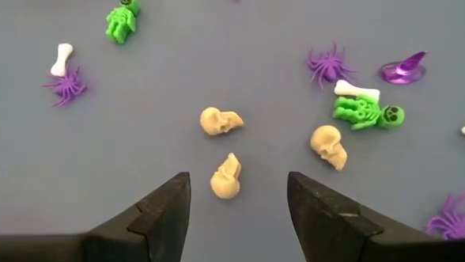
In tool terms, how much left/right and up/down until the tool tip points at the green skeleton at 368,113? Use m. Just the number. Count right and down as positive.
Answer:
+0.073, -0.021
Robot, how far are your fingertips from the cream skull at 224,177? Use m. Just the number.
Answer:
0.031
I want to point straight at the white bone at 357,89. In my camera view, up or down?
Answer:
up
What's the approach-axis offset to the green skeleton at 368,113 from the fingertips? Use m. Just the number.
Answer:
0.042
